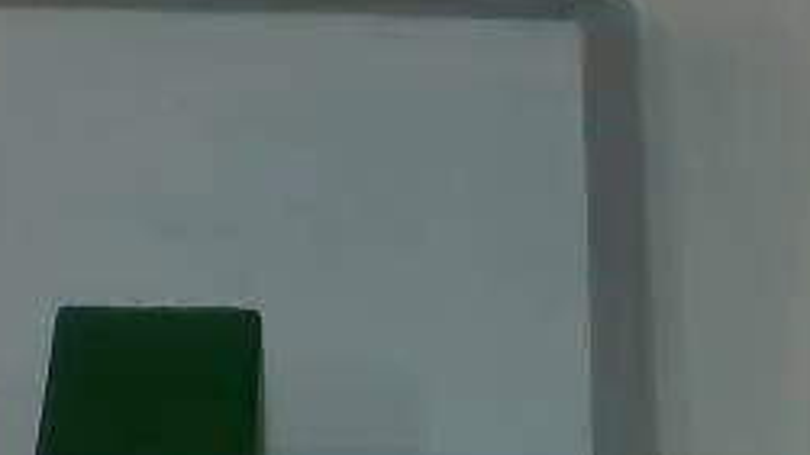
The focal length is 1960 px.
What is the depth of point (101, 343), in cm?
45.7
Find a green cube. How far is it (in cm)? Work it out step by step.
Pixel: (156, 388)
Endpoints: (37, 451), (263, 451)
Apparent size = 263 - 37 = 226 px
Real size ≈ 5.0 cm
Distance from the camera = focal length · real size / apparent size = 1960 · 5.0 / 226 = 43.4 cm
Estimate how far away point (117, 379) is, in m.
0.45
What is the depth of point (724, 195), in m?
0.56
